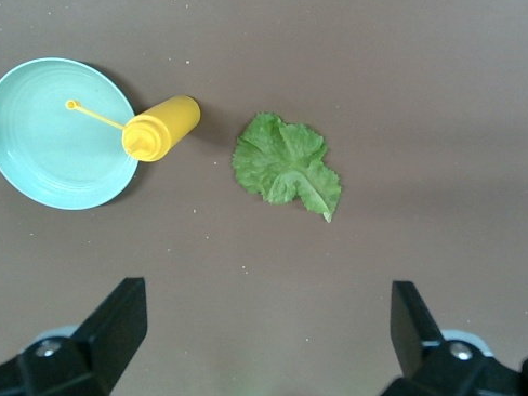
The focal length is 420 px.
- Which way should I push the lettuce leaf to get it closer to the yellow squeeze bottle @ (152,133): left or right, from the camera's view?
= left
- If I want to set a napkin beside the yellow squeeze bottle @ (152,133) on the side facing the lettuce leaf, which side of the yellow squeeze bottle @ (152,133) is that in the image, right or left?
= right
